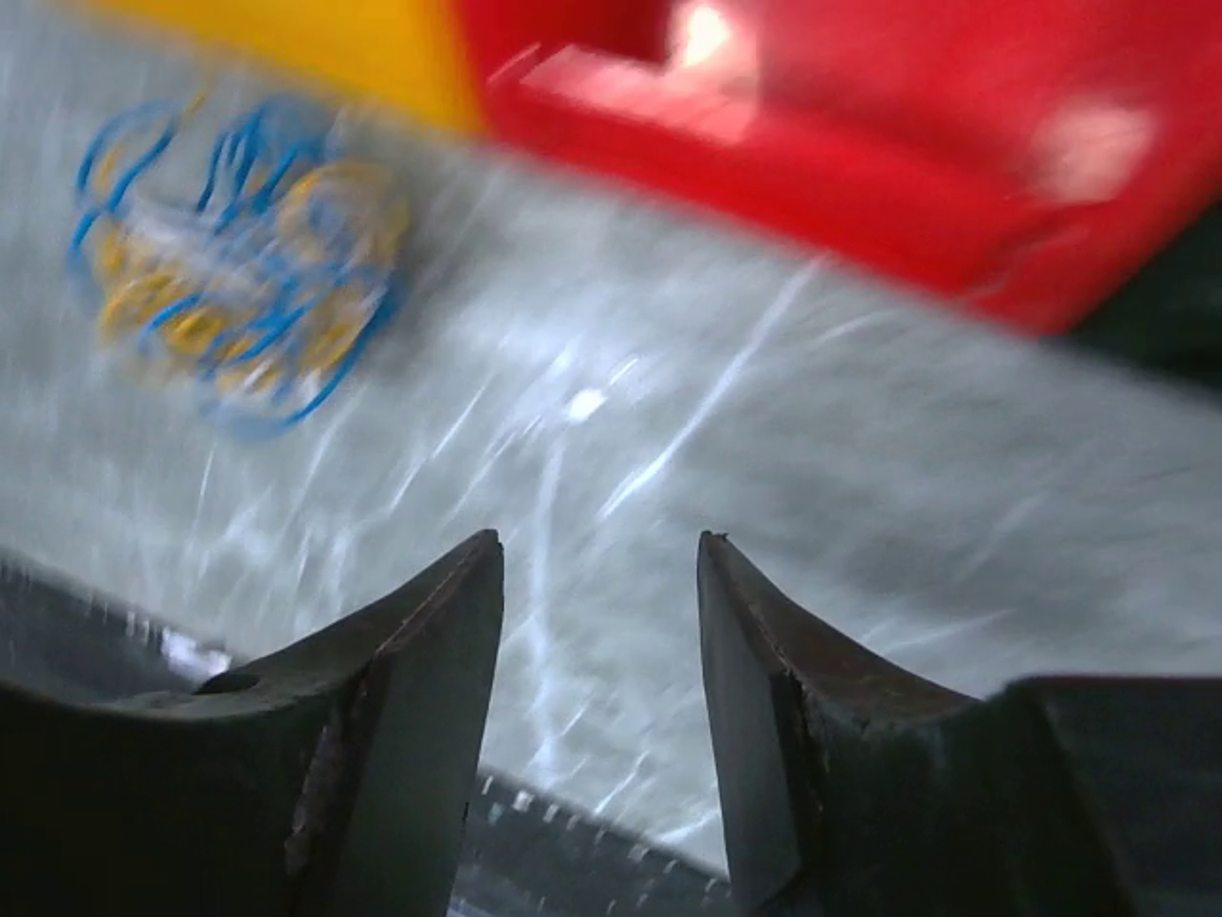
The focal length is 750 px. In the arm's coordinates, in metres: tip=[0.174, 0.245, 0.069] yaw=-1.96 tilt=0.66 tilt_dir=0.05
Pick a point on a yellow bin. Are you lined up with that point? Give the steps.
Yellow bin: at (392, 52)
Spot straight below the gripper: (675, 465)
Gap right in the image ~ -0.042 m
Gap up in the image ~ 0.093 m
Image right, in the arm's axes = (cos(yaw), sin(yaw)) = (cos(-1.96), sin(-1.96)) = (-0.379, -0.925)
Image up, in the arm's axes = (-sin(yaw), cos(yaw)) = (0.925, -0.379)
Move = gap right * image right + gap up * image up = -0.042 * (-0.379, -0.925) + 0.093 * (0.925, -0.379) = (0.102, 0.004) m
New position = tip + move = (0.174, 0.245) + (0.102, 0.004) = (0.276, 0.249) m
Length of the move = sqrt(0.102**2 + 0.004**2) = 0.102 m
Lined up (within 0.02 m)? 0.102 >= 0.02, so no
